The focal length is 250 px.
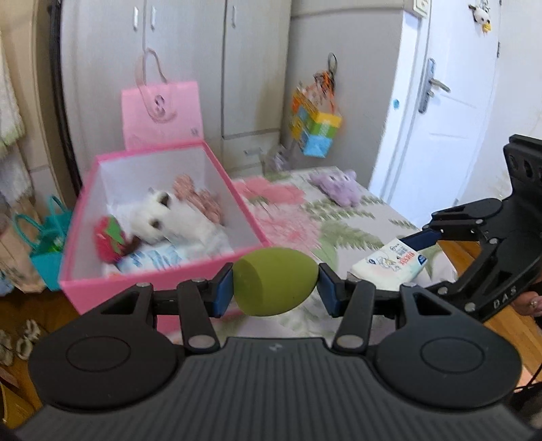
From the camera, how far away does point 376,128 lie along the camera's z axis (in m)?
0.809

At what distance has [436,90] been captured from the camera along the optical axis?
0.765 m

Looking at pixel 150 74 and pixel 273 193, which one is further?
pixel 150 74

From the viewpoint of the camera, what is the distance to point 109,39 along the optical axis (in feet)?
2.103

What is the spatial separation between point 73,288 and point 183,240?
172mm

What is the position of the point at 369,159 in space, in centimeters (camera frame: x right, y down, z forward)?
(35.0, -18.6, 87.3)

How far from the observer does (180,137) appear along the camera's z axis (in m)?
0.899

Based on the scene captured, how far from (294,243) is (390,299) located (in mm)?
307

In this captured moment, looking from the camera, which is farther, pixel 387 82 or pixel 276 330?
pixel 387 82

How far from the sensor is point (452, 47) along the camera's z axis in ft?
2.207

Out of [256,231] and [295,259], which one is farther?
[256,231]

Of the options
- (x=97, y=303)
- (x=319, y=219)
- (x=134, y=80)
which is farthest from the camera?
(x=134, y=80)

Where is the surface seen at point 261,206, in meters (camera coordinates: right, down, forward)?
(-0.023, -0.007, 0.475)

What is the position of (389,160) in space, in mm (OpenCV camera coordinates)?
(434, -186, 870)

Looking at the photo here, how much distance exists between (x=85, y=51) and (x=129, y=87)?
0.863 feet

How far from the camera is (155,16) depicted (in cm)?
69.3

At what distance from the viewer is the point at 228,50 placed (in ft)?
3.117

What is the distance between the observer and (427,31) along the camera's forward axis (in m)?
0.597

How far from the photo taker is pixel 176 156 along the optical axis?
41.9 cm

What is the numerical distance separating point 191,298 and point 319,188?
488 mm

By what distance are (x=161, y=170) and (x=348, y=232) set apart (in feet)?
1.150

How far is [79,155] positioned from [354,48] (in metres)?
1.181

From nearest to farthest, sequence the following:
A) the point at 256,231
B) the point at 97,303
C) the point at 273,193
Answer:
the point at 97,303
the point at 256,231
the point at 273,193
